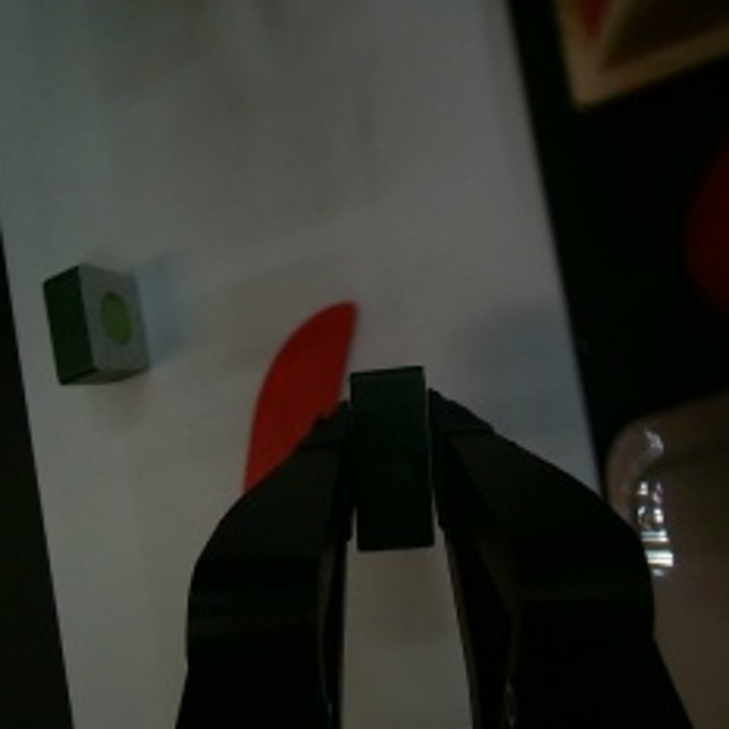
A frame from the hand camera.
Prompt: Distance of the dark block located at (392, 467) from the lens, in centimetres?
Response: 11.6

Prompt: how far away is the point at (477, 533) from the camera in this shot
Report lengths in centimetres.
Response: 9.2

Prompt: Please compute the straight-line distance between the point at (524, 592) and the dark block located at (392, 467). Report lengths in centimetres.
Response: 4.8

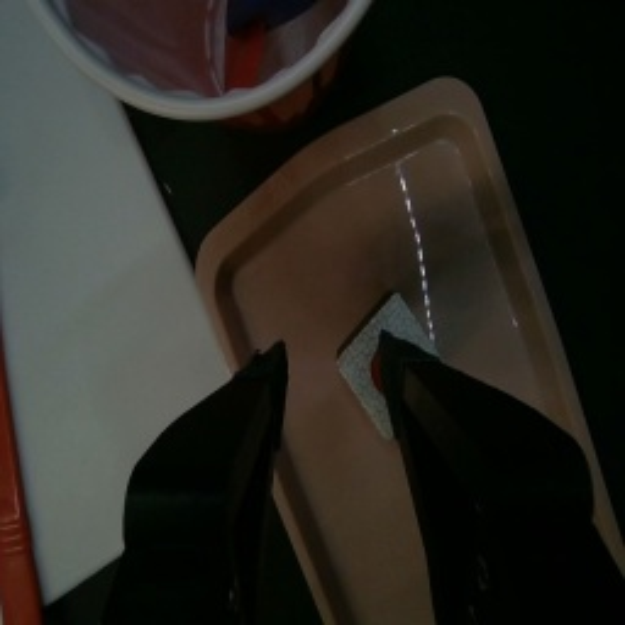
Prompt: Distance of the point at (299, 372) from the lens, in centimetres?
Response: 19.4

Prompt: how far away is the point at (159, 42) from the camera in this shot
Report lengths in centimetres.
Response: 12.6

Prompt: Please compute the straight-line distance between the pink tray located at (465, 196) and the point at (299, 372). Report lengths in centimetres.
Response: 10.2

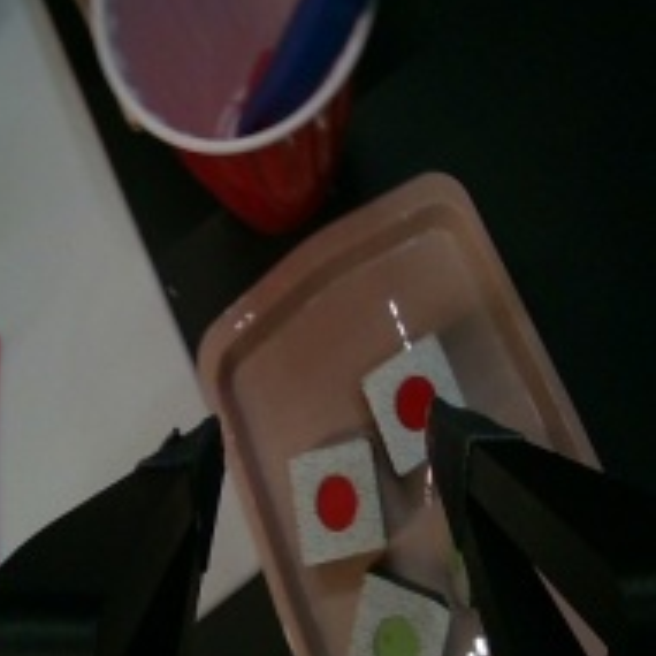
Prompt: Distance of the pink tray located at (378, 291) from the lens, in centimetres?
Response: 26.7

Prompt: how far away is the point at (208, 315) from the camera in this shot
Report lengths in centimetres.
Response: 27.2

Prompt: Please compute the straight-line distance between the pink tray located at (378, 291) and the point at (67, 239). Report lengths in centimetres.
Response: 16.8

